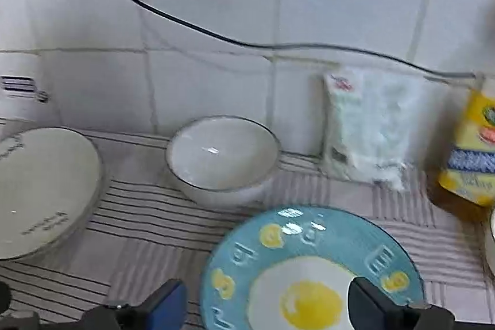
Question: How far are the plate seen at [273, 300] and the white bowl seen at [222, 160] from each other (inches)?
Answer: Around 7.3 in.

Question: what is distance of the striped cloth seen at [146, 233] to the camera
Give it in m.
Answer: 0.443 m, roughly.

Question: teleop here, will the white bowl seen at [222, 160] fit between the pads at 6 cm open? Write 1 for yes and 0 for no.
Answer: 0

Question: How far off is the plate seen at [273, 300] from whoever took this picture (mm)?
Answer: I'd say 378 mm.

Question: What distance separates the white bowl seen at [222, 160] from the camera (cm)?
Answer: Maybe 49.4 cm.

